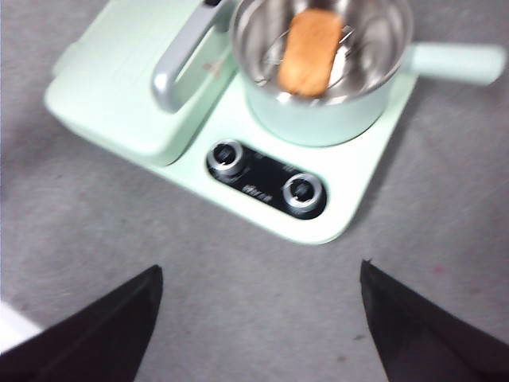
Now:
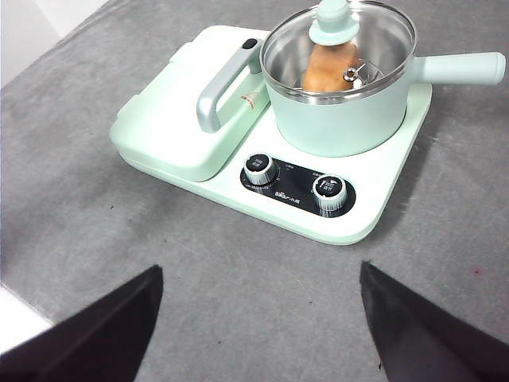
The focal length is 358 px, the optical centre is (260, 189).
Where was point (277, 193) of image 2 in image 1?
[246, 187]
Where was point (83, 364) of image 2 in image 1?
on the gripper
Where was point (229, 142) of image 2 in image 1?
[192, 121]
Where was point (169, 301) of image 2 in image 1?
hidden
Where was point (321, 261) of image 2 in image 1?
[289, 252]
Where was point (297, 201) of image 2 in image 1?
[269, 198]
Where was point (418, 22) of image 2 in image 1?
out of view
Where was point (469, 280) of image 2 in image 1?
[428, 278]
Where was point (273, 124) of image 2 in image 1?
[241, 97]
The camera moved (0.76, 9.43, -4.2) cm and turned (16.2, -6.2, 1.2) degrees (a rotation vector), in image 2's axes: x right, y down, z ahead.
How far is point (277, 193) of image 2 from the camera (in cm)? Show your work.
Same point in image 1: (246, 187)
Lens distortion: small
With the camera's turn undone = (246, 187) rotated by (-16.2, 6.2, -1.2) degrees = (286, 291)
Disparity in y = 291 − 193 = 98 px
Pixels from centre = 291 − 189 = 102 px
Depth = (focal length × move down − pixels from centre × move ahead) / disparity = (358 × 9.43 − 102 × (-4.2)) / 98 = (3375.94 − (-428.4)) / 98 = 3804.34 / 98 = 38.8 cm
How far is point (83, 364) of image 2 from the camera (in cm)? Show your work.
Same point in image 1: it moves with the camera, so can't triangulate
Estimated depth ≈ 7.8 cm
